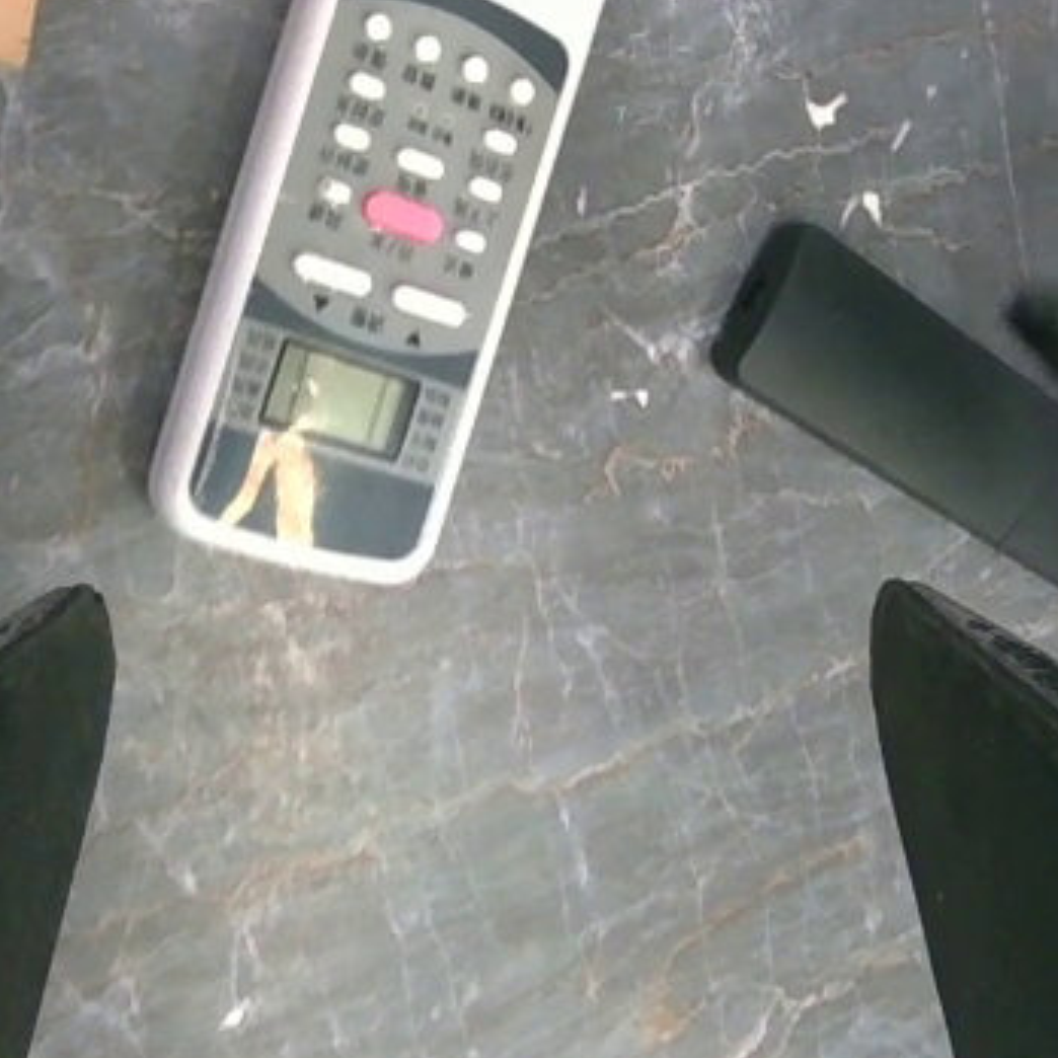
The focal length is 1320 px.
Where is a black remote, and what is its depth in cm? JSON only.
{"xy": [837, 348], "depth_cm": 29.0}
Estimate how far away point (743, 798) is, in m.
0.31
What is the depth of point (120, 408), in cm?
23.4
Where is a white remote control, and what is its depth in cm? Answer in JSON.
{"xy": [424, 80], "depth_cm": 23.1}
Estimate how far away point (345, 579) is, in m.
0.26
